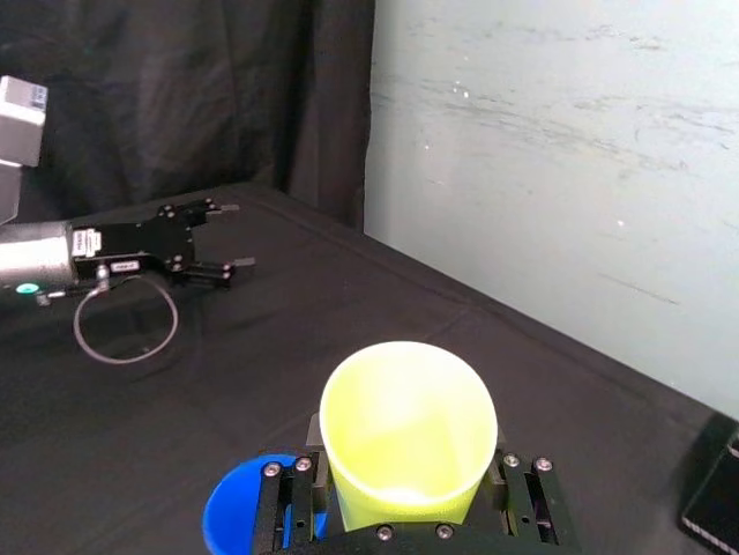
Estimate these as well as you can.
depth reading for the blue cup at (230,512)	9.8 in
